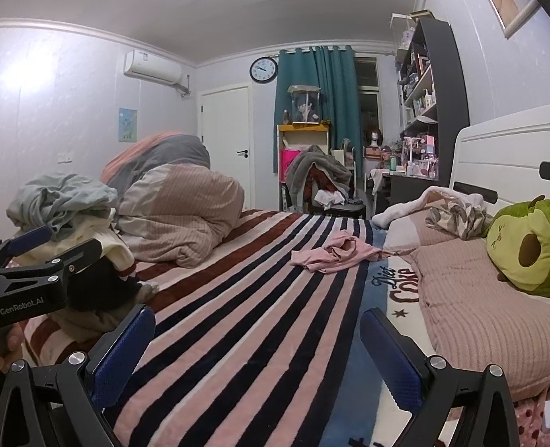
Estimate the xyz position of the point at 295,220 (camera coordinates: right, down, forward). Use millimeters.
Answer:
(113, -18, 1352)

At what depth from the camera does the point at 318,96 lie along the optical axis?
8.944 ft

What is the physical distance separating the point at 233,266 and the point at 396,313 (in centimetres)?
50.6

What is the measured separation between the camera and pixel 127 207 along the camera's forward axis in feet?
2.579

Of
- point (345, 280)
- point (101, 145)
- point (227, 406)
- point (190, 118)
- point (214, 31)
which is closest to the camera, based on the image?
point (227, 406)

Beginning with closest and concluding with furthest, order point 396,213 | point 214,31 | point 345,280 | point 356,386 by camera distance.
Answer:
point 356,386, point 345,280, point 396,213, point 214,31

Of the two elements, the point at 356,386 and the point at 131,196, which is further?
the point at 131,196

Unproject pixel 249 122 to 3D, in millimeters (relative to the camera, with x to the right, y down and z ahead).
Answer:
(-347, -1455, 3304)

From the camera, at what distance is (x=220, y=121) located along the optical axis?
11.310 ft

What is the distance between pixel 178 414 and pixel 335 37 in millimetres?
3699

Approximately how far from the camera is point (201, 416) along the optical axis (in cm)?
24.5

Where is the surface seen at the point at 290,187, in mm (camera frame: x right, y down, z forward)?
(143, -335, 2261)

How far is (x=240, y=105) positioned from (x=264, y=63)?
740 mm

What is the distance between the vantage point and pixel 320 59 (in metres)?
2.680

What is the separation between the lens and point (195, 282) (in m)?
0.651

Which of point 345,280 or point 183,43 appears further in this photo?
point 183,43

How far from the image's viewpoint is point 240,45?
2.823m

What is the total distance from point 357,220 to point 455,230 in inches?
27.76

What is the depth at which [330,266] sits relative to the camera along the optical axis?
2.480 ft

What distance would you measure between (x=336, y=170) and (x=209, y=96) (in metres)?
2.484

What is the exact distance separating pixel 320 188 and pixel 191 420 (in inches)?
83.06

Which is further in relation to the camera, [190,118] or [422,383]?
[190,118]

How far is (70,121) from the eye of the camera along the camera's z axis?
1616 millimetres
